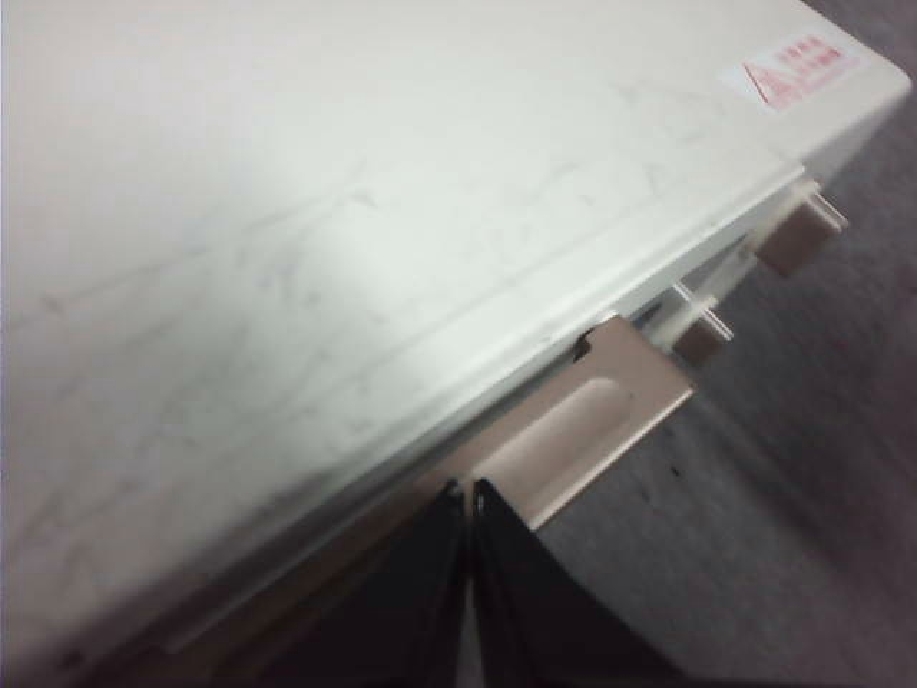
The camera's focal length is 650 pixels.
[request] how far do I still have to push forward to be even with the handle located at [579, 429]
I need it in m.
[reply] 0.010 m.
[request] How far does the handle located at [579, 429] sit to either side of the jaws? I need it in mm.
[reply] Right: 24 mm.
